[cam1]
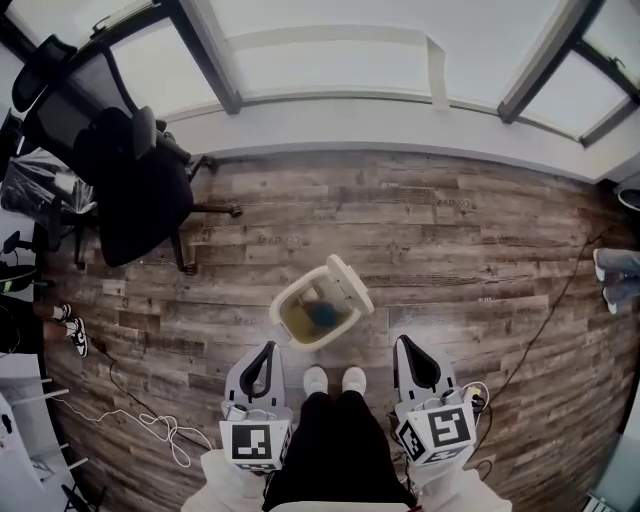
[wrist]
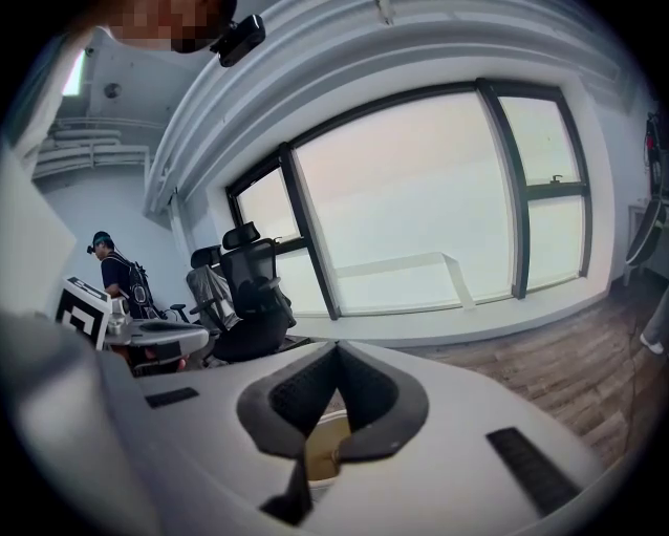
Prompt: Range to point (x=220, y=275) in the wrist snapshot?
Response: 1.31 metres

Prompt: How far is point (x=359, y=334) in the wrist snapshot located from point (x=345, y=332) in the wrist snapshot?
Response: 0.12 metres

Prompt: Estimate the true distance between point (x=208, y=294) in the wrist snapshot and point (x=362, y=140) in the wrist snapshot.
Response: 1.77 metres

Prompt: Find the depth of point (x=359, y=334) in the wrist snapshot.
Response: 1.22 metres

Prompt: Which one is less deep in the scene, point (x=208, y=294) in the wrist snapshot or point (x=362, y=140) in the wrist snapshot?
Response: point (x=362, y=140) in the wrist snapshot

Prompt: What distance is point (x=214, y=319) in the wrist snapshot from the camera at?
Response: 0.96 metres

